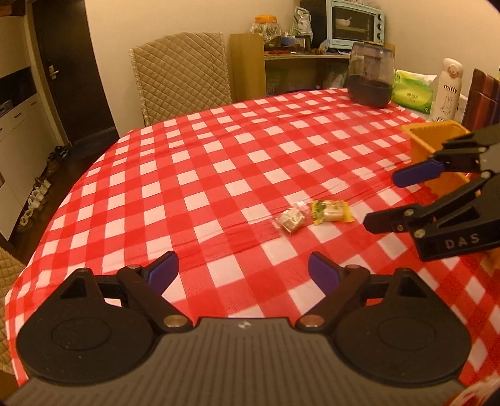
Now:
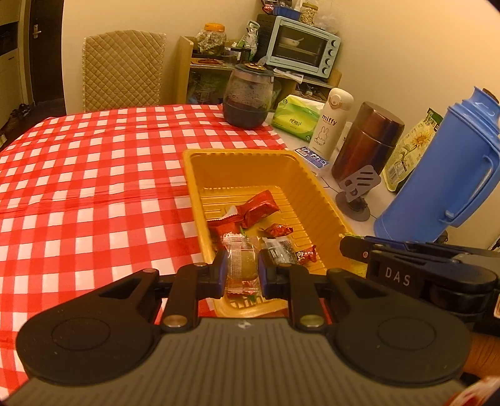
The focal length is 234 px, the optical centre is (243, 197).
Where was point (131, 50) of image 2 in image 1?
[189, 53]
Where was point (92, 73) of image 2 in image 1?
[150, 85]
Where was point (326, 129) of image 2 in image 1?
[449, 98]
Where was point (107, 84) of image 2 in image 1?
[170, 94]
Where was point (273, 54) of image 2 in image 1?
[333, 36]
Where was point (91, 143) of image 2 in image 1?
[239, 140]
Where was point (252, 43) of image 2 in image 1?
[308, 30]
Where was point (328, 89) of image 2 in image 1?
hidden
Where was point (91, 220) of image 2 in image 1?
[340, 233]
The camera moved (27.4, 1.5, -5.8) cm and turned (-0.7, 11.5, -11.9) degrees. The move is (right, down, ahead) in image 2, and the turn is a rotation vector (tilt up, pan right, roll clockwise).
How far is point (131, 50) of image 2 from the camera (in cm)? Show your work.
Same point in image 1: (189, 53)
Lens distortion: too large to triangulate
Estimated depth ≈ 87.6 cm
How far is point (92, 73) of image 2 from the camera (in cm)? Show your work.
Same point in image 1: (150, 85)
Lens distortion: too large to triangulate
Estimated depth ≈ 84.5 cm
